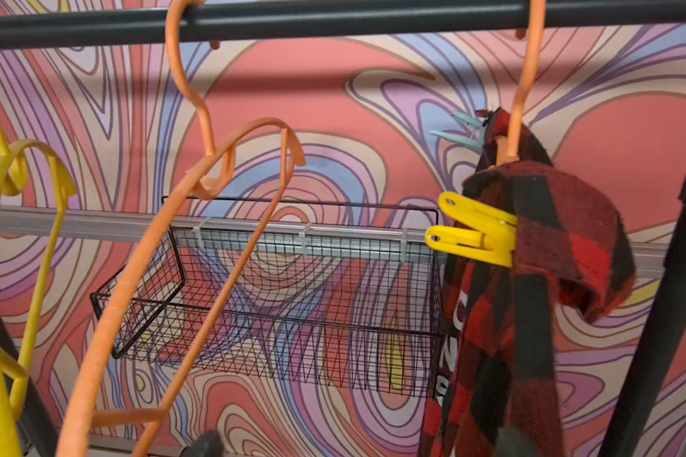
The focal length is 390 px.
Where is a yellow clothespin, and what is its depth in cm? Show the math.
Location: (473, 231)
Edge pixels: (466, 257), (481, 202)
Span in the image = sqrt((481 - 466)**2 + (257 - 202)**2) = 57 px
Real span ~ 2.4 cm
Distance = focal length * real span / span in the image = 390 * 2.4 / 57 = 16.4 cm
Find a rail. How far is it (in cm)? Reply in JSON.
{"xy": [369, 14], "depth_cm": 22.2}
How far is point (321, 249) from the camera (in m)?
0.524
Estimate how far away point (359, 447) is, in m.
0.724
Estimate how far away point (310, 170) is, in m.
0.537
